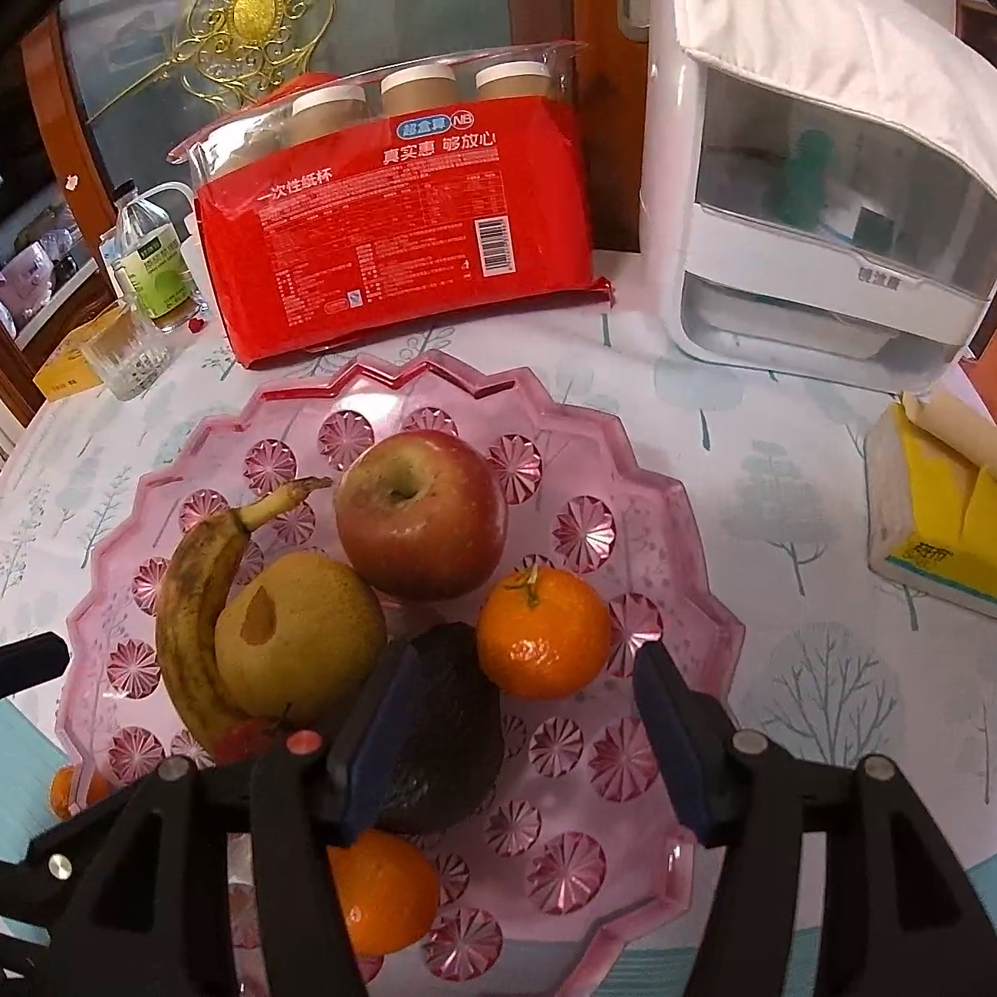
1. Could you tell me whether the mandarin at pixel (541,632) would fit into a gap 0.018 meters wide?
no
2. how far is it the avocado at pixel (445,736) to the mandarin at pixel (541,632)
It's about 0.044 meters.
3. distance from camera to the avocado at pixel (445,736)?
It's about 0.131 meters away.
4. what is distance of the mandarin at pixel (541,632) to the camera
It's 0.139 meters away.
